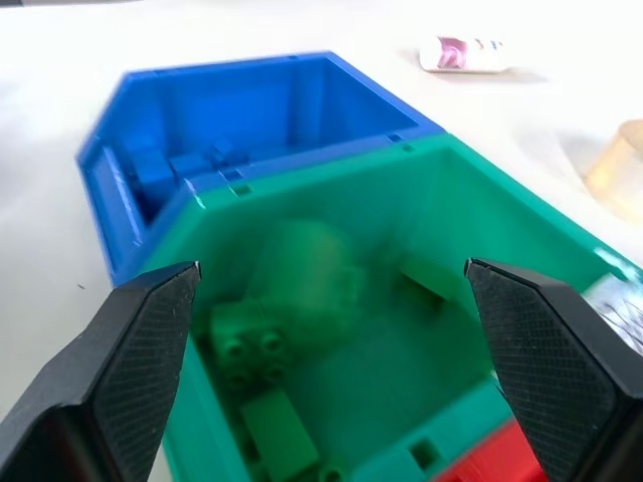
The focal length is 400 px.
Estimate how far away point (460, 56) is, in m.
0.486
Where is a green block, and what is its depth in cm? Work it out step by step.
Pixel: (286, 449)
Endpoints: (256, 447), (301, 425)
Size in the image = sqrt((301 - 256)^2 + (447 - 425)^2) = 50 px
Physical size: about 1.9 cm
Distance = focal length * physical size / size in the image = 400 * 1.9 / 50 = 15.2 cm
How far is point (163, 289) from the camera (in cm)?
7.9
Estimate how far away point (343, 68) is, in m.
0.271
